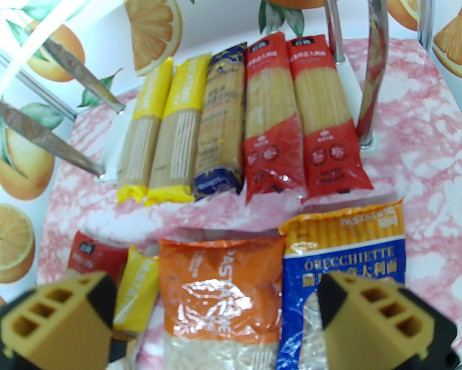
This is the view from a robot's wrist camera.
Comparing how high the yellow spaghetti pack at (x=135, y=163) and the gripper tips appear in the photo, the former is higher.
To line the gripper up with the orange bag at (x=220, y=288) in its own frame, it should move 0.1 inches to the right and 6.7 inches down.
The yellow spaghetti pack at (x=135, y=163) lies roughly 11.8 inches from the fingertips.
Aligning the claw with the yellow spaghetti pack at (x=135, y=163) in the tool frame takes 4.9 inches to the left and 2.4 inches down.
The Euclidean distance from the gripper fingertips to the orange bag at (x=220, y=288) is 8.4 inches.
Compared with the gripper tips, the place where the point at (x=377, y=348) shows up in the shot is lower.
